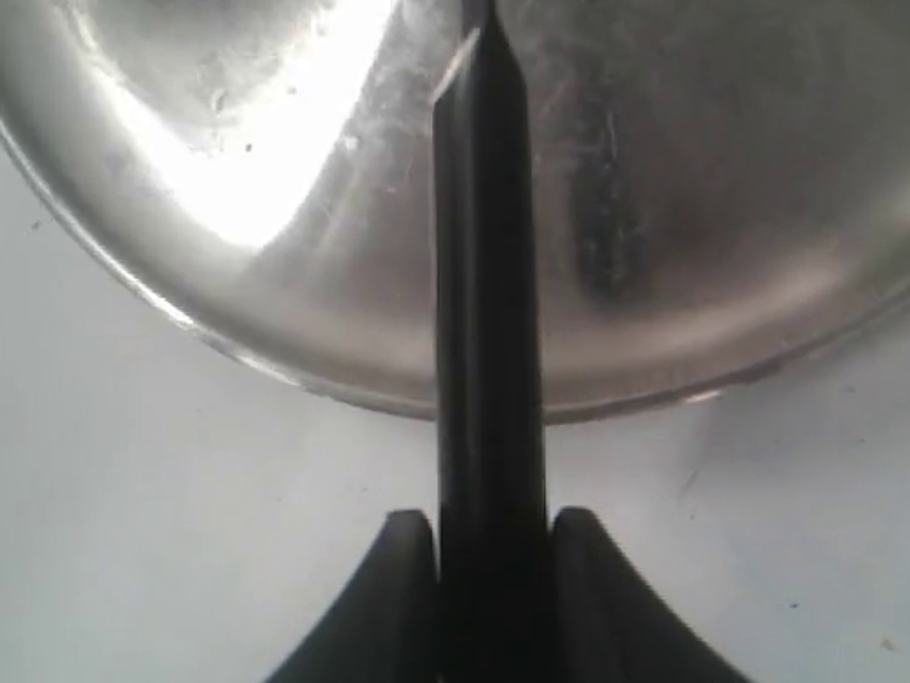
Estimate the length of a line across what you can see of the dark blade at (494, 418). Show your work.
Physical size: about 1.4 cm
Edges: (437, 420), (542, 417)
Size in pixels = sqrt((542 - 437)^2 + (420 - 417)^2) = 105 px
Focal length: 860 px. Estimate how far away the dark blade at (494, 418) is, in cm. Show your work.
Depth = focal length * physical size / size in pixels = 860 * 1.4 / 105 = 11.5 cm
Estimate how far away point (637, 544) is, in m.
0.189
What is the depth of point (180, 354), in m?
0.213
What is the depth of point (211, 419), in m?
0.212
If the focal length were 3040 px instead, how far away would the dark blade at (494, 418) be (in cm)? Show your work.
Depth = focal length * physical size / size in pixels = 3040 * 1.4 / 105 = 40.5 cm
